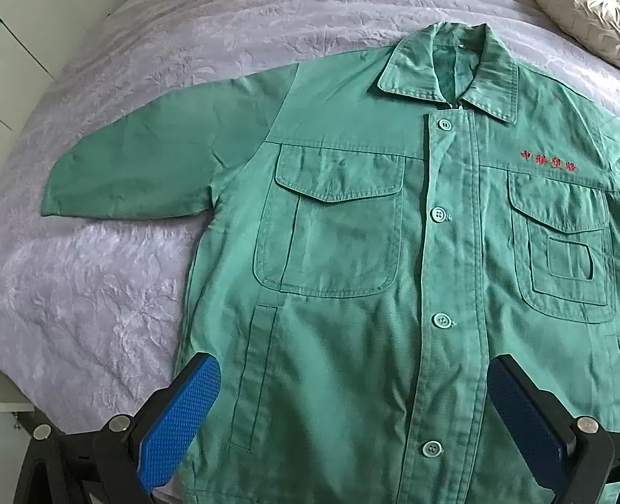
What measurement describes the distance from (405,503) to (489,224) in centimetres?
23.3

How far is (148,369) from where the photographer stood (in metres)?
0.261

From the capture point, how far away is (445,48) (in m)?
0.296

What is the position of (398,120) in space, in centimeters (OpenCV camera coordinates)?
(8.3, -13.0, 28.5)

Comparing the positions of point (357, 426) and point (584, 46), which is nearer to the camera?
point (357, 426)

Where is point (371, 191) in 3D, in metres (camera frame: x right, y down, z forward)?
(0.053, -0.053, 0.270)

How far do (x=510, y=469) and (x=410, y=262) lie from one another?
17.8cm

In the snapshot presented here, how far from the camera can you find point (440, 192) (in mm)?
258

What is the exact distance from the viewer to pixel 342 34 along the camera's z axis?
13.47 inches

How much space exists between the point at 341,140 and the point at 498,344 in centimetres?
22.4

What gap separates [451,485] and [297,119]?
0.345 m

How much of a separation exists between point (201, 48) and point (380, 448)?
0.519m

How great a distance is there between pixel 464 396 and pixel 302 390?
0.370 feet

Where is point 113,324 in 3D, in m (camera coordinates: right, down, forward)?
(-0.206, 0.071, 0.281)

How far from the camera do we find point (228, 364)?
0.792ft

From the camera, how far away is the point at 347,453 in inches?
7.44

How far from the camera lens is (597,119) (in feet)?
0.750

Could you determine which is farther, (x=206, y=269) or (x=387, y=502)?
(x=206, y=269)

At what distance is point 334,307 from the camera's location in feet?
0.776

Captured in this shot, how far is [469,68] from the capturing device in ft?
0.952

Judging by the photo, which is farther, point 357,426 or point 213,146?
point 213,146
